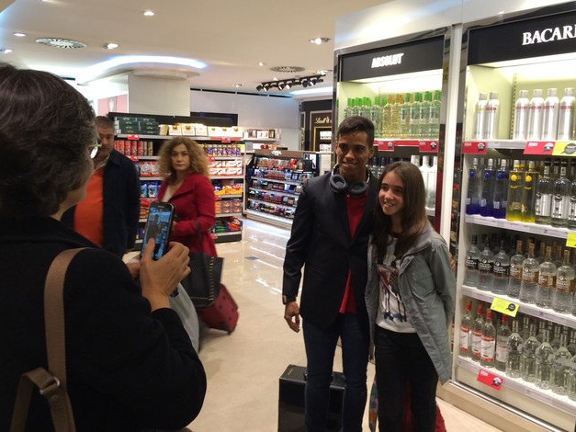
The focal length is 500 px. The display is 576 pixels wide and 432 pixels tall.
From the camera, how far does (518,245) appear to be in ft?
9.65

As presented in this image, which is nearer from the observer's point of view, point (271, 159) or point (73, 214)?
point (73, 214)

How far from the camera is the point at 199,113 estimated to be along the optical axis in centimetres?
1482

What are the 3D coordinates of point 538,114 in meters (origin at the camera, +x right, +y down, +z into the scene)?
(1.40, -0.57, 2.78)

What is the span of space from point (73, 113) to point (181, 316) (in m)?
1.02

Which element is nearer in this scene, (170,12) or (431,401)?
(431,401)

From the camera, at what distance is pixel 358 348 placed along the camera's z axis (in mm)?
2396

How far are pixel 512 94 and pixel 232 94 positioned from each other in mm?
12761

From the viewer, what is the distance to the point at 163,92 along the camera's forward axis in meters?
11.3

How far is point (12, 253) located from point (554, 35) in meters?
2.71

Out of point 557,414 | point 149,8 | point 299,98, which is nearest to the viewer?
point 557,414

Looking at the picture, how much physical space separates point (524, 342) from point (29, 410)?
2.91 metres

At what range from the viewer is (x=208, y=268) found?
3509 mm

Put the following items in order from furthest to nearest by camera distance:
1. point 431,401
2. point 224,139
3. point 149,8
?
point 224,139 → point 149,8 → point 431,401

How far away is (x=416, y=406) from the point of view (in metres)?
2.27

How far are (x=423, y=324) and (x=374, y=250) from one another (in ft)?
1.32

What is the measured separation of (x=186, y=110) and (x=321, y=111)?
5221 millimetres

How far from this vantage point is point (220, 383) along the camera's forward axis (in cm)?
355

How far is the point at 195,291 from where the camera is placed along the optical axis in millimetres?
3481

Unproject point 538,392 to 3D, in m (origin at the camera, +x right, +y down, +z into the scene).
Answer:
(1.41, 1.00, 2.80)

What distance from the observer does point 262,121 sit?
52.3ft

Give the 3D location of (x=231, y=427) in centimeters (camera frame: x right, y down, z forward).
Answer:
(-34, 127, 298)

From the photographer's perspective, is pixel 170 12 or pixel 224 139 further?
pixel 224 139
